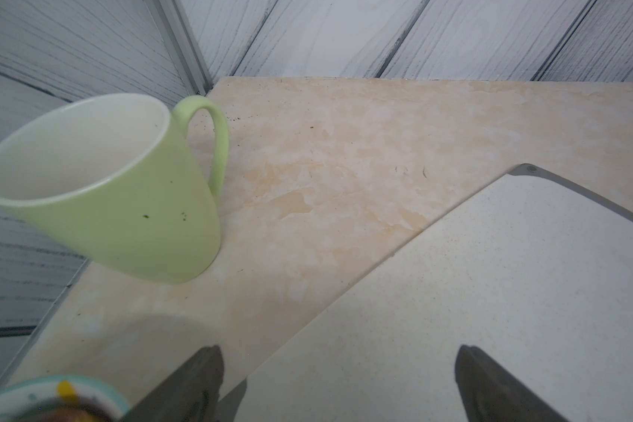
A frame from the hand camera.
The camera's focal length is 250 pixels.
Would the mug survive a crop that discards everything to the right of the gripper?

Yes.

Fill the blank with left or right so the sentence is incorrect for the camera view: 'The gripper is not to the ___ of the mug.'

Right.

